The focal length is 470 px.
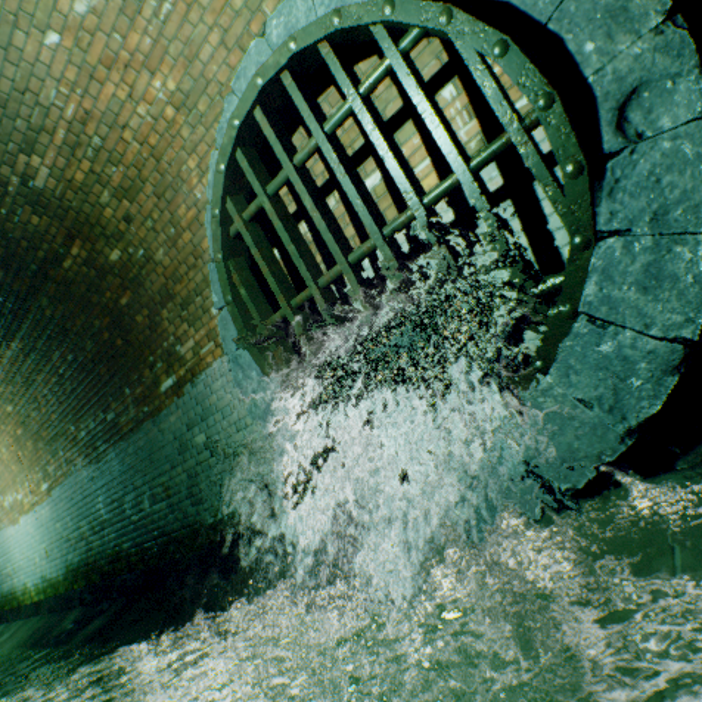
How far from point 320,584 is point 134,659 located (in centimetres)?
186

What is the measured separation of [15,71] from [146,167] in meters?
1.14

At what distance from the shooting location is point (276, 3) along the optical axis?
3.12 m

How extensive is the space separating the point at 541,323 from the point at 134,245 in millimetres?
4122

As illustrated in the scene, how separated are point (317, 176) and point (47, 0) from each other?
229 cm

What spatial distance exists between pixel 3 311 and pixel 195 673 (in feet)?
18.5

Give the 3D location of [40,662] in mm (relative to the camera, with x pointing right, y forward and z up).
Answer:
(-3484, 5317, -3495)

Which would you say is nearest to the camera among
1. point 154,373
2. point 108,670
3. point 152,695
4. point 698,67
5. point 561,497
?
point 698,67

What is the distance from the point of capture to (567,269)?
2174 millimetres

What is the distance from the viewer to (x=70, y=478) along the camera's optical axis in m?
7.48

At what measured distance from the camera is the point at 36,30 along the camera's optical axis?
11.4 ft

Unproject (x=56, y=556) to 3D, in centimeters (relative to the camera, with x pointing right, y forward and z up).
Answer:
(-507, 813, -354)

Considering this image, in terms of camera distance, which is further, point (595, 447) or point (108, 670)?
point (108, 670)

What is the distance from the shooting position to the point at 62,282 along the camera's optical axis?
562 cm

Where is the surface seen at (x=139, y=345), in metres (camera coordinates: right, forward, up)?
(-2.48, 5.50, 0.06)

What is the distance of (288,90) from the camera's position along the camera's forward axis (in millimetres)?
2804

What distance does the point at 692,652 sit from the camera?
1.34 metres

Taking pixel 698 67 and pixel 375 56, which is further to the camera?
pixel 375 56

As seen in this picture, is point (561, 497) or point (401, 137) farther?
point (401, 137)

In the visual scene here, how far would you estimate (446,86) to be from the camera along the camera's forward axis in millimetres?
2782

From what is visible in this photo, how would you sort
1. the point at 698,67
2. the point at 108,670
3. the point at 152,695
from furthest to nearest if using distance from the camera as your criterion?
the point at 108,670
the point at 152,695
the point at 698,67

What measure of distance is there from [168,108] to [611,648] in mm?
4392

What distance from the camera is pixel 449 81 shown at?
2.77 m
